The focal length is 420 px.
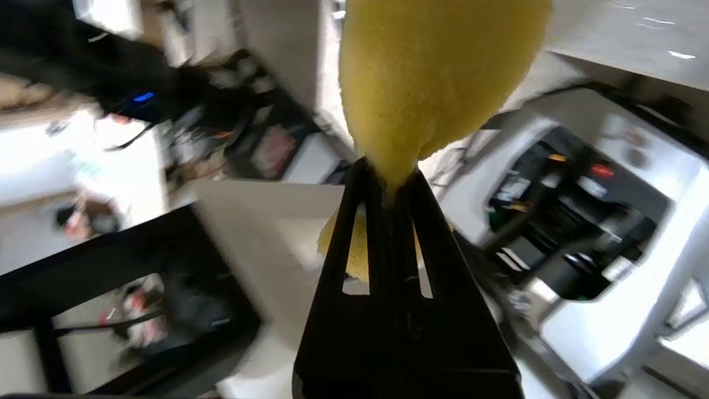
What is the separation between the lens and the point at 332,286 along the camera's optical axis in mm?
86

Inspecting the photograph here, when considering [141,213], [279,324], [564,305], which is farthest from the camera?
[141,213]

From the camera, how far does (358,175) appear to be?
11.3cm

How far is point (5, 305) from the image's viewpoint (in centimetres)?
20.2

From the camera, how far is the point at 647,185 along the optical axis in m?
0.80

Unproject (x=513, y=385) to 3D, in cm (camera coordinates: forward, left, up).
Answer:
(7.1, -2.6, -3.1)

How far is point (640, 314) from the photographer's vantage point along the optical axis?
88.5 cm

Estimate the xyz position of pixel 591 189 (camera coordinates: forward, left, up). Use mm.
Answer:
(891, -501, 22)

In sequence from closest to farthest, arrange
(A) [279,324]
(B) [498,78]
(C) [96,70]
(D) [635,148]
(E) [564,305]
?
1. (B) [498,78]
2. (A) [279,324]
3. (C) [96,70]
4. (D) [635,148]
5. (E) [564,305]

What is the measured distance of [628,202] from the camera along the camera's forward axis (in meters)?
0.84

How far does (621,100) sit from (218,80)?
29.90 inches

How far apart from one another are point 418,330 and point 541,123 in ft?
3.12

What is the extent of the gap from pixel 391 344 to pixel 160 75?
0.48m

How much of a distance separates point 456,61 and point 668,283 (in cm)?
96.7

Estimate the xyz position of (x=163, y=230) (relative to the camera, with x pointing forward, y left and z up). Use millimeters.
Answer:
(235, 109, -18)

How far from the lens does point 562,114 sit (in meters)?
0.88

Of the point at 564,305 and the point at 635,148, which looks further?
the point at 564,305

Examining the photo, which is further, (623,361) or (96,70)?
(623,361)

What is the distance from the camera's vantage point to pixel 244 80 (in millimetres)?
556

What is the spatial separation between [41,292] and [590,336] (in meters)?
1.07

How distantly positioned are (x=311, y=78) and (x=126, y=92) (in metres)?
1.39

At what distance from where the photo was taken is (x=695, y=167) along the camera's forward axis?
0.74 meters

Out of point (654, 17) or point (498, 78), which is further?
point (654, 17)
